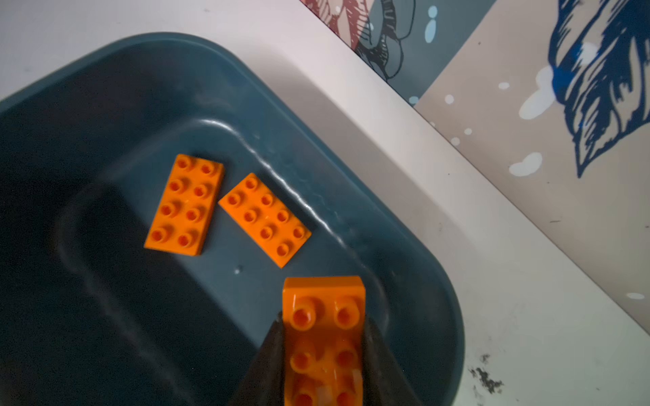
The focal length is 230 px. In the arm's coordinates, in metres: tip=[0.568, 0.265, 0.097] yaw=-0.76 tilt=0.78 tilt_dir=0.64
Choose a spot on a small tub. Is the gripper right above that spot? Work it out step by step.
Small tub: at (432, 281)
Going straight down, the gripper lands at: (321, 329)
Gap right in the image: about 0.065 m
Gap up in the image: about 0.015 m
Image right, in the arm's axes = (cos(yaw), sin(yaw)) = (cos(-0.76), sin(-0.76)) = (0.725, -0.689)
Image up, in the arm's axes = (-sin(yaw), cos(yaw)) = (0.689, 0.725)
Move = gap right * image right + gap up * image up = 0.065 * (0.725, -0.689) + 0.015 * (0.689, 0.725) = (0.057, -0.034) m
New position = tip + move = (0.568, 0.265) + (0.057, -0.034) = (0.625, 0.231) m
Length of the move = sqrt(0.057^2 + (-0.034)^2) = 0.066 m
Lined up (within 0.02 m)? 0.066 >= 0.02, so no
